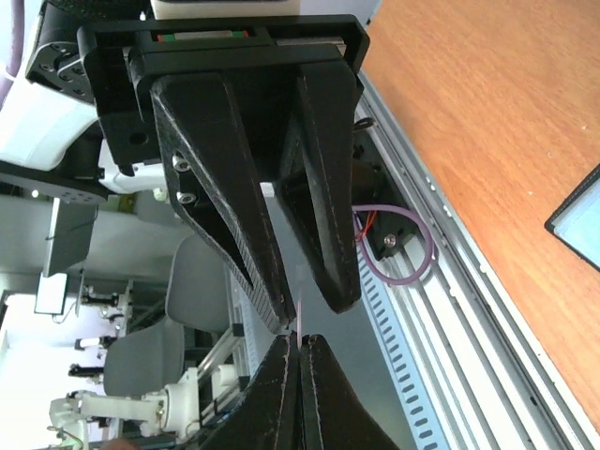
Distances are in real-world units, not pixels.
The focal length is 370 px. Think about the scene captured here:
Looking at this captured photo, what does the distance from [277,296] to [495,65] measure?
36.6 centimetres

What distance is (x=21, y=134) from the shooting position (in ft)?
0.99

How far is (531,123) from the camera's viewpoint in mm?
318

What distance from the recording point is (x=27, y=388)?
3.01 meters

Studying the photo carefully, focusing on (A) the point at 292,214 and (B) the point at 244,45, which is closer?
(B) the point at 244,45

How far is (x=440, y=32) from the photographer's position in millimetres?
426

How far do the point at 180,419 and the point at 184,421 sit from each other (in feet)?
0.04

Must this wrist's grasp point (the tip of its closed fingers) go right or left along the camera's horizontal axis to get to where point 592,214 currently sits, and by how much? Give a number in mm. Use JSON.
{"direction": "right", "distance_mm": 209}

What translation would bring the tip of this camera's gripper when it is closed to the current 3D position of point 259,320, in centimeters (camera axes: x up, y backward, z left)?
(-16.4, -64.9, 7.7)

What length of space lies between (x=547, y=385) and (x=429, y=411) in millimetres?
121

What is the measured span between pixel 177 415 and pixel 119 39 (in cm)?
99.7

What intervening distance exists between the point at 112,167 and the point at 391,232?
327 millimetres

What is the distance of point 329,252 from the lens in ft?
0.38

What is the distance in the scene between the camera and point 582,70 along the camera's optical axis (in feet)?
0.94

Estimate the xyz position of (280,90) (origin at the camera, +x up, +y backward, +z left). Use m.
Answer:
(0.046, -0.129, 0.006)

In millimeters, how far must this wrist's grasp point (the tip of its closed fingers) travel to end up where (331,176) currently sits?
53

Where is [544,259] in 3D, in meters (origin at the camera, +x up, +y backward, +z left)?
(-0.030, -0.294, -0.199)

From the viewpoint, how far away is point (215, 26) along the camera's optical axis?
122mm

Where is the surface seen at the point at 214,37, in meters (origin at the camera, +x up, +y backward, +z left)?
(0.060, -0.118, 0.027)

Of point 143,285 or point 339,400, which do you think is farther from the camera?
point 143,285

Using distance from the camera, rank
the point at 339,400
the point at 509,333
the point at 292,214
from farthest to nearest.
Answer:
1. the point at 509,333
2. the point at 292,214
3. the point at 339,400

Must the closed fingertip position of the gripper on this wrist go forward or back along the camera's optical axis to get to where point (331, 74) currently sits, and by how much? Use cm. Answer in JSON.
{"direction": "forward", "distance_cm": 2.7}

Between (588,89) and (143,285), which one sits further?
(143,285)

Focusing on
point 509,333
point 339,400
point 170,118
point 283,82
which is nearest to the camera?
point 339,400

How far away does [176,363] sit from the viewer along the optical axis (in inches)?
58.35

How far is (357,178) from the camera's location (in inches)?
17.49

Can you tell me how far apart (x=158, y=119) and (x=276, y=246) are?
0.173 feet
